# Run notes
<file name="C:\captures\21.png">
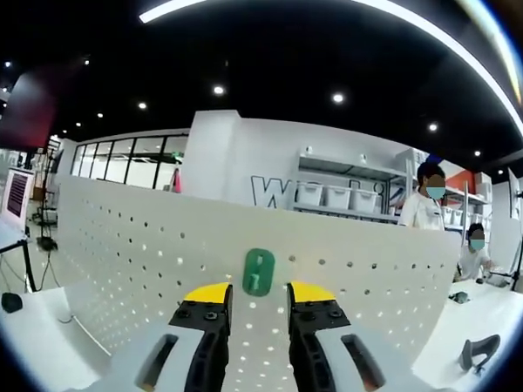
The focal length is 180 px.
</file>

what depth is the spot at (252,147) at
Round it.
approximately 2.7 m
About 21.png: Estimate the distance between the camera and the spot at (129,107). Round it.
approximately 2.9 m
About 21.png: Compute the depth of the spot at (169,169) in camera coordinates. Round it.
approximately 3.4 m
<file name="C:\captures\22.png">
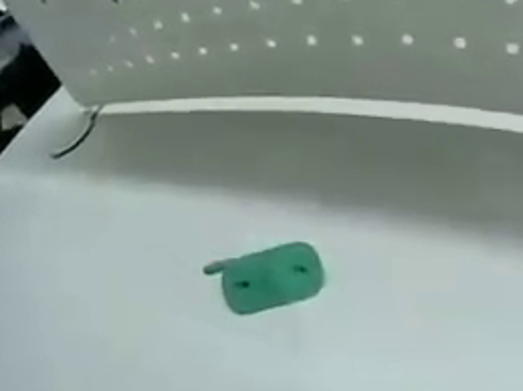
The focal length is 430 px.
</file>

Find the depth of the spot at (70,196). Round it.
approximately 0.3 m
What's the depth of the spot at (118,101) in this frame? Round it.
approximately 0.4 m
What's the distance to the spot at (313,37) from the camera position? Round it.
approximately 0.2 m
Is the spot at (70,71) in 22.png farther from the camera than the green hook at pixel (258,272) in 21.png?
yep
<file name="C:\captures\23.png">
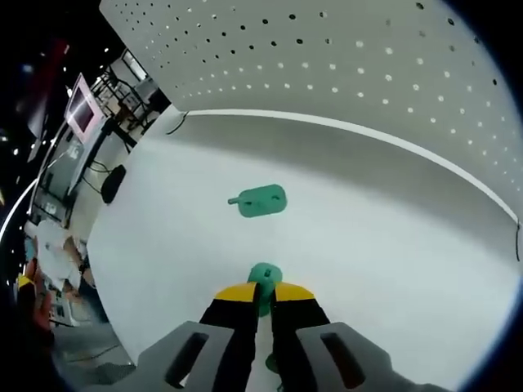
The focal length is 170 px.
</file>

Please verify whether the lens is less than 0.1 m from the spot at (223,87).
nope
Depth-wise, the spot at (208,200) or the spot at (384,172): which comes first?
the spot at (384,172)
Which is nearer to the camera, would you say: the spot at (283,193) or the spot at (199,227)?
the spot at (283,193)
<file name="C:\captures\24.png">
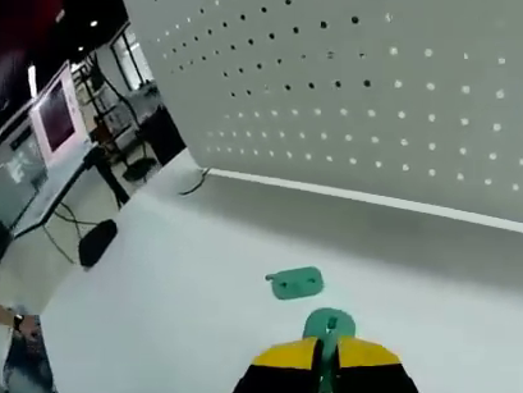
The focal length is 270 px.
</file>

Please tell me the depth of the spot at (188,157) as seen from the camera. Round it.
approximately 0.5 m
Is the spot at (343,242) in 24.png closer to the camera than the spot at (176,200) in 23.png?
nope
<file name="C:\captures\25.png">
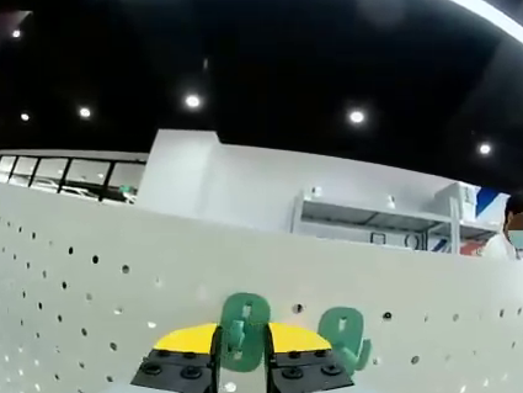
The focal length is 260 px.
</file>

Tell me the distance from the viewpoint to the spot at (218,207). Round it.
approximately 2.7 m
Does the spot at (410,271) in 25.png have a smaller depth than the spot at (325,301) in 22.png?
yep
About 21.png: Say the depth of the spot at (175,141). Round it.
approximately 3.4 m
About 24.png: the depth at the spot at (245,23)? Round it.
approximately 0.2 m
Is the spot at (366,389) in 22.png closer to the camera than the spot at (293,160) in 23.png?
yep
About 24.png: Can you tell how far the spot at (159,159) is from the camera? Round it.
approximately 2.7 m
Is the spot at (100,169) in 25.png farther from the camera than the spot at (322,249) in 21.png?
yep
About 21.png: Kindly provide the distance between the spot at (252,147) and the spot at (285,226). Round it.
approximately 2.7 m
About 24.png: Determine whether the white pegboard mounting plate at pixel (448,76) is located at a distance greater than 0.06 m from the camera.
yep
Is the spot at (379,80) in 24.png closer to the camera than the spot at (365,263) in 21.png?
nope
